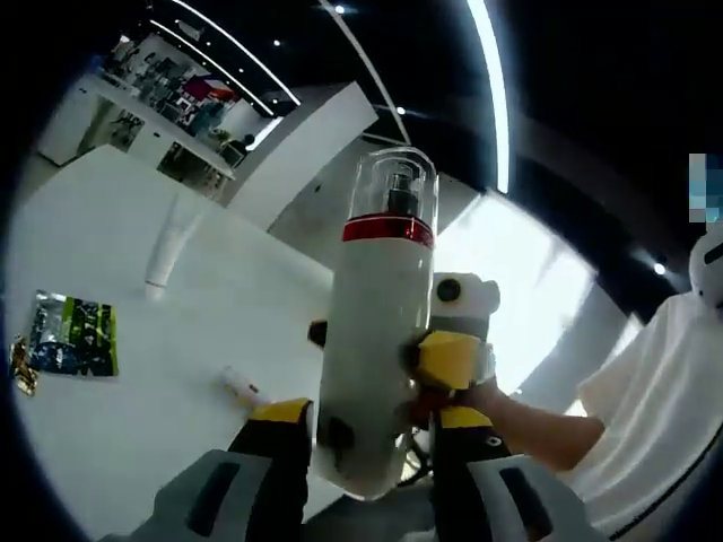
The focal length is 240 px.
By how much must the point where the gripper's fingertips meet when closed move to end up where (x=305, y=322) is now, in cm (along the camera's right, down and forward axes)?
(-20.1, 3.2, 57.6)

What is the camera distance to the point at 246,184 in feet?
6.93

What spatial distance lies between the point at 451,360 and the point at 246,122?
499.5 cm

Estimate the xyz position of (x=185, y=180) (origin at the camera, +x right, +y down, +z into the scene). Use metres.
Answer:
(-2.343, -1.442, 2.041)

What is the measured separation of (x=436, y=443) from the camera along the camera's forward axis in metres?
0.07

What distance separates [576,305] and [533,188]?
1.40 metres

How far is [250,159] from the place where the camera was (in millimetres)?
2207

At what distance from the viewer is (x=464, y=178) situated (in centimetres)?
262.8

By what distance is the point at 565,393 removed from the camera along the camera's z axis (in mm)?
1721

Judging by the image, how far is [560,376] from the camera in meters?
1.79

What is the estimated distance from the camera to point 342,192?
10.322ft

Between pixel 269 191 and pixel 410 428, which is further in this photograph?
pixel 269 191

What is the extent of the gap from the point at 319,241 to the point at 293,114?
1.75 metres

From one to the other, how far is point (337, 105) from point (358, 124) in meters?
0.43

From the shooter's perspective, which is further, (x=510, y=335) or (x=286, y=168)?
(x=286, y=168)

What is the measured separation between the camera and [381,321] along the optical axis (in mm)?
88

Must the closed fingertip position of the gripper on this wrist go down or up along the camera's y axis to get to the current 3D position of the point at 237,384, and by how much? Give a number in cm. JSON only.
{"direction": "down", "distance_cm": 8.1}

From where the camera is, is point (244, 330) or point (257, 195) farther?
point (257, 195)

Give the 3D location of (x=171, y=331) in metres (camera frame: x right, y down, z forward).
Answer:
(-0.311, 0.056, 0.268)

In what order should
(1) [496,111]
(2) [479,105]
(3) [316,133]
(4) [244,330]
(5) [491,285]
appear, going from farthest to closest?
(3) [316,133], (2) [479,105], (1) [496,111], (4) [244,330], (5) [491,285]

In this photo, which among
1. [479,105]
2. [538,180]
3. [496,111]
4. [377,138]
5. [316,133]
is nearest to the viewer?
[496,111]

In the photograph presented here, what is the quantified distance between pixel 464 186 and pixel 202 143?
11.281 feet

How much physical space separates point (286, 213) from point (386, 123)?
2022mm

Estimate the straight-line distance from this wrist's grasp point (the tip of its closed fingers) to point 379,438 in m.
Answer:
0.04

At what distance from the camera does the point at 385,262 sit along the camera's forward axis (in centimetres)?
9.0

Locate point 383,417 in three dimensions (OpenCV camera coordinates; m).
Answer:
(0.004, 0.047, 0.084)

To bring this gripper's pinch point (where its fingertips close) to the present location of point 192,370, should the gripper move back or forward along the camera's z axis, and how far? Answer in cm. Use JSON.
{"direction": "forward", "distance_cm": 13.3}
